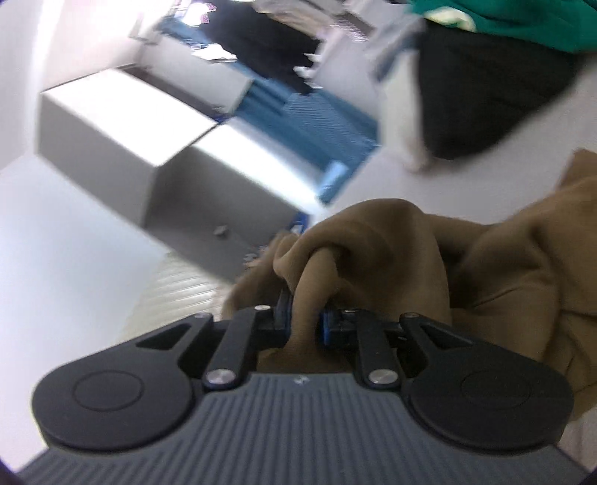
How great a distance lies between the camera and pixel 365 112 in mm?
2193

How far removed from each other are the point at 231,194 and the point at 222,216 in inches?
7.58

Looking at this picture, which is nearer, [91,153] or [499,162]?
[499,162]

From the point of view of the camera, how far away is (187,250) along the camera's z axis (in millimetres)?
1606

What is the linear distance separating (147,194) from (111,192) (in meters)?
0.301

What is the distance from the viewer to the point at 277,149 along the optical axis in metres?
2.253

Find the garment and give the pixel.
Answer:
(410, 254)

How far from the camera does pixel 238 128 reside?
6.918 feet

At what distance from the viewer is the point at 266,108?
221.0 centimetres

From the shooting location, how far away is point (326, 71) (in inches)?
79.43

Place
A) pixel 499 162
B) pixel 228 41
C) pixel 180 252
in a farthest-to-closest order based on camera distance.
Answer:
pixel 180 252
pixel 228 41
pixel 499 162

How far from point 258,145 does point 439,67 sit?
1897 mm

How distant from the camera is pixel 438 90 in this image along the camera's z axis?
14.64 inches

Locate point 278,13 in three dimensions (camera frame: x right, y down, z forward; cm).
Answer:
(-17.2, -132.2, 127.2)

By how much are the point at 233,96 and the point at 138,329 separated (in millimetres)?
1951

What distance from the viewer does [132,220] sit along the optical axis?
1.471 m

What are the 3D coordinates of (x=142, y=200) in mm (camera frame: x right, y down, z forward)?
(-958, -184, 1387)

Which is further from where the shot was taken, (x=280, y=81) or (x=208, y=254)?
(x=208, y=254)
